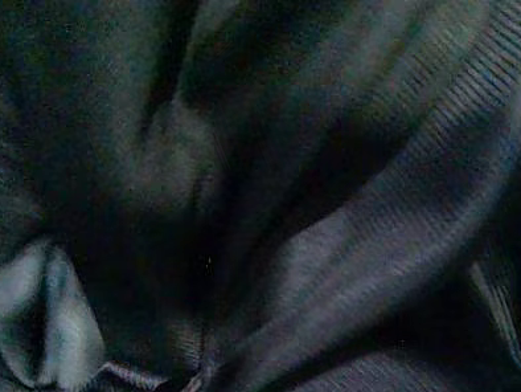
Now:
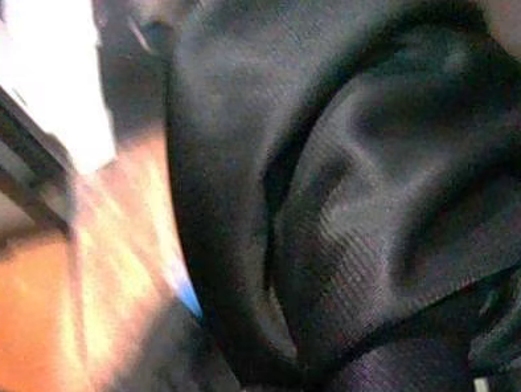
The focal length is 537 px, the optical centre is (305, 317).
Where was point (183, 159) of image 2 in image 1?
moved
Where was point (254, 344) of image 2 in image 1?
on the gripper
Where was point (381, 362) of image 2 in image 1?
moved
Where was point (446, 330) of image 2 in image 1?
on the gripper
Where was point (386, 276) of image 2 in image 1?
moved
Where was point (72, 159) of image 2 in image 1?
out of view
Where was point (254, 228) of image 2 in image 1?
moved
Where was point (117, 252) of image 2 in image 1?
out of view
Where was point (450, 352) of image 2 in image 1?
on the gripper
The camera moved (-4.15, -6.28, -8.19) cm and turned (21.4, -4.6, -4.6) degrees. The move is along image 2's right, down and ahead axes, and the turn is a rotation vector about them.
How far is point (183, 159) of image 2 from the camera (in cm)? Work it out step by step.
In image 1: it moved, so can't triangulate
Estimated depth ~ 11.0 cm
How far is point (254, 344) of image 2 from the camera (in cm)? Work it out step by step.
In image 1: it moves with the camera, so can't triangulate
Estimated depth ~ 10.6 cm
